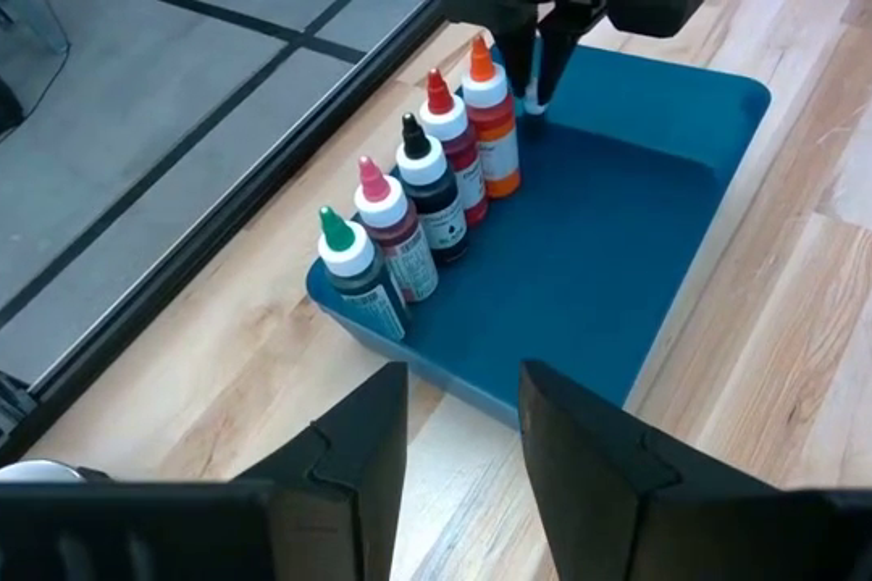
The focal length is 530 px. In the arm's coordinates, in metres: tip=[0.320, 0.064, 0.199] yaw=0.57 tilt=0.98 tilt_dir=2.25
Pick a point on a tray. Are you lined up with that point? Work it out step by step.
Tray: pixel (556, 292)
Going straight down, the gripper lands at: (502, 555)
Gap right in the picture ≈ 0.050 m
Gap up in the picture ≈ 0.153 m
Picture right, in the arm's axes = (cos(yaw), sin(yaw)) = (cos(0.57), sin(0.57)) = (0.842, 0.540)
Picture up, in the arm's axes = (-sin(yaw), cos(yaw)) = (-0.540, 0.842)
Move = gap right × picture right + gap up × picture up = 0.050 × (0.842, 0.540) + 0.153 × (-0.540, 0.842) = (-0.041, 0.156) m
Goal = tip + move = (0.320, 0.064) + (-0.041, 0.156) = (0.279, 0.220) m
Length of the move = √((-0.041)² + 0.156²) = 0.161 m
Lined up (within 0.02 m)? 0.161 ≥ 0.02, so no
